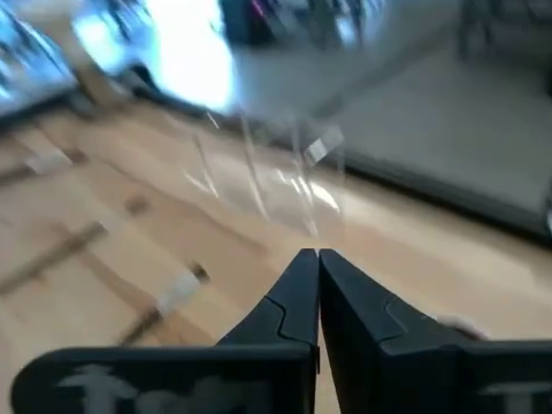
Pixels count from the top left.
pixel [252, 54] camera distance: 329.1 cm
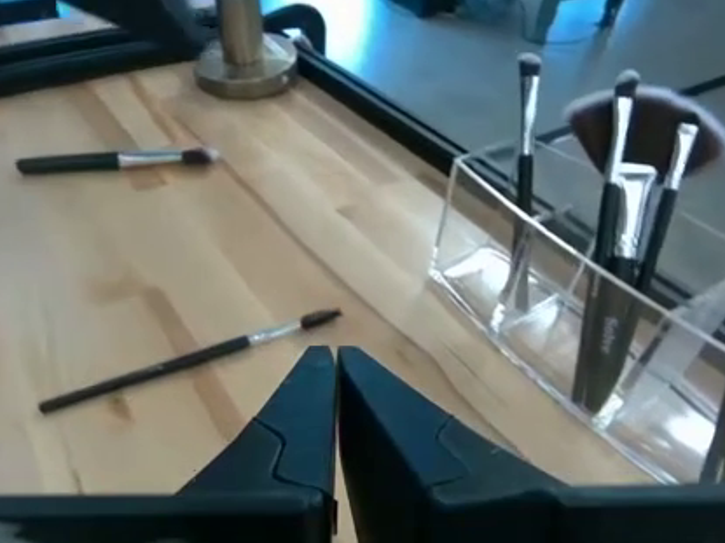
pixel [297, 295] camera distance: 32.4 cm
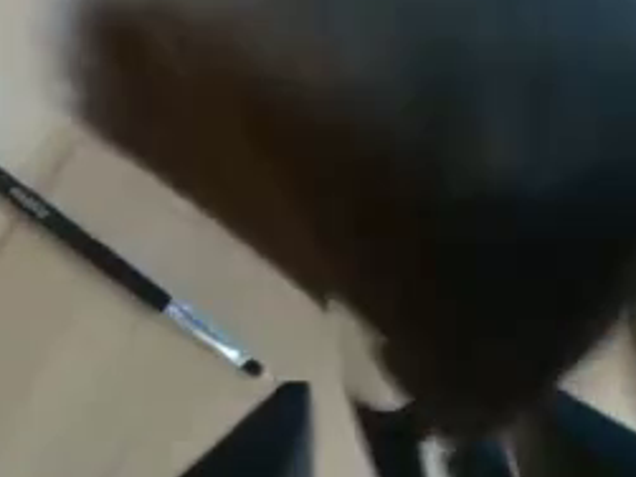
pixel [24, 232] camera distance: 23.7 cm
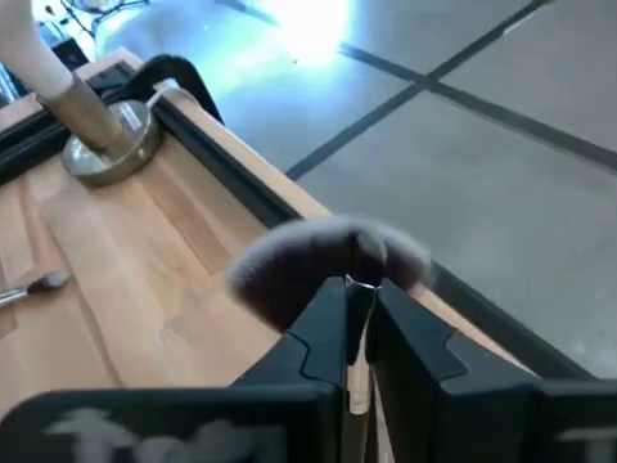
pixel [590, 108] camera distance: 145.0 cm
